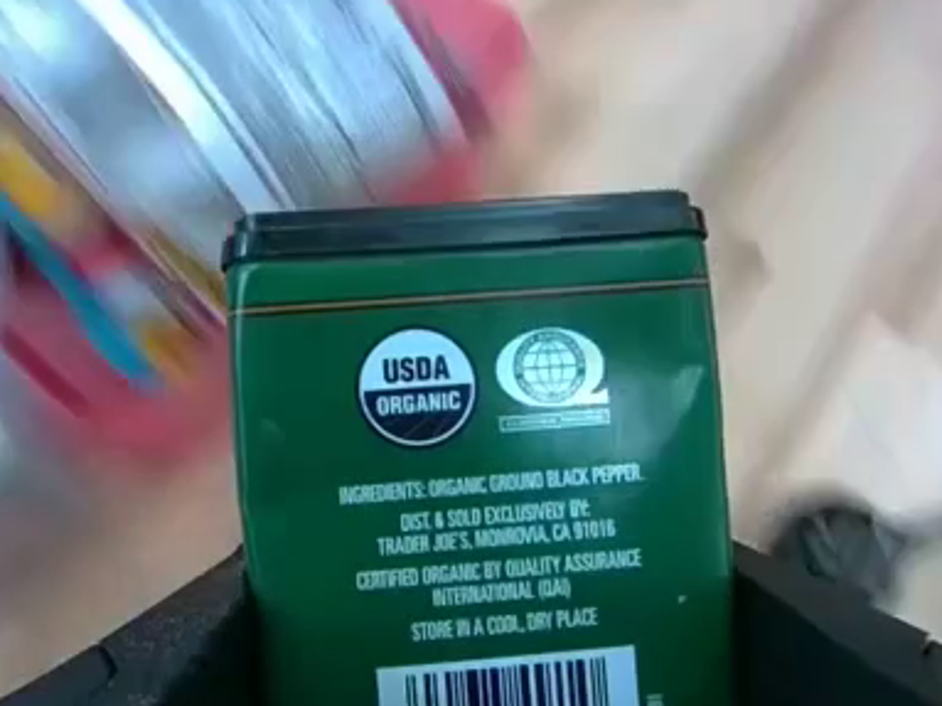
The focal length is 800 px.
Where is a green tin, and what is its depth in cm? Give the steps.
Pixel: (478, 392)
Edge pixels: (249, 559), (728, 525)
Size in pixels = √((728 − 249)² + (559 − 525)²) = 480 px
True size ≈ 5.2 cm
Distance = focal length × true size / size in pixels = 800 × 5.2 / 480 = 8.7 cm
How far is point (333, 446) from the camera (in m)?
0.084
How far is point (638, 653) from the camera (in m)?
0.085
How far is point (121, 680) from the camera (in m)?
0.068
